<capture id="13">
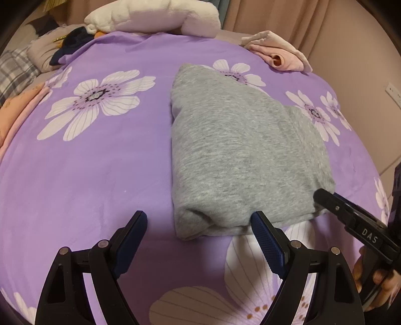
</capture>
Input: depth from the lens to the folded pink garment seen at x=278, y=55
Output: About 42.1 centimeters from the camera.
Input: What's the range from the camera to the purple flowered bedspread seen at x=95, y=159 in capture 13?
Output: Approximately 15.1 centimeters.
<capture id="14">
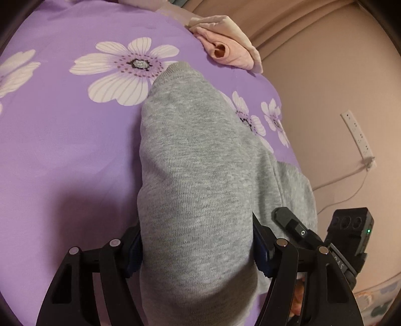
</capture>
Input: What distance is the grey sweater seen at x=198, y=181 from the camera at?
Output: Somewhere near 8.9 centimeters.
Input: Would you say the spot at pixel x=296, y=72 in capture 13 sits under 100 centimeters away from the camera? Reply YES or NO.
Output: YES
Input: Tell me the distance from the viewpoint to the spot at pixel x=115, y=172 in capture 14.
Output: 13.3 centimeters from the camera.
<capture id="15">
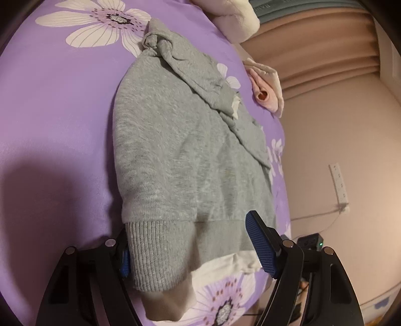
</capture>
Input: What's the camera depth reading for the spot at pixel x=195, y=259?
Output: I'd estimate 11.6 centimeters.
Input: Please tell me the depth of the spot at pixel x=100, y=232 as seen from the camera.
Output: I'd say 7.8 centimeters.
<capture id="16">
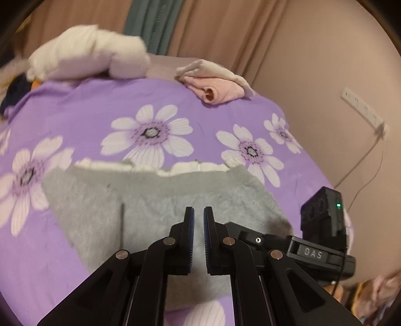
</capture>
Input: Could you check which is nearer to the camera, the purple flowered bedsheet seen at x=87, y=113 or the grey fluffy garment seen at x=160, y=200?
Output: The grey fluffy garment, it seems.
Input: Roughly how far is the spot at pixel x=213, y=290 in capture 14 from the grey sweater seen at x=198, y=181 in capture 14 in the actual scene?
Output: I get 6.5 centimeters.
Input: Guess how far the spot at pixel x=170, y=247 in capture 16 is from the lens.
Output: I'd say 7.6 centimeters.
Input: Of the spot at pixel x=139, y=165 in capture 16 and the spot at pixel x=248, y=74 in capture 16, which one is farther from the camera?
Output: Farther: the spot at pixel x=248, y=74 in capture 16
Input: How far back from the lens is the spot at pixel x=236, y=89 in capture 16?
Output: 51.7 centimeters or so.
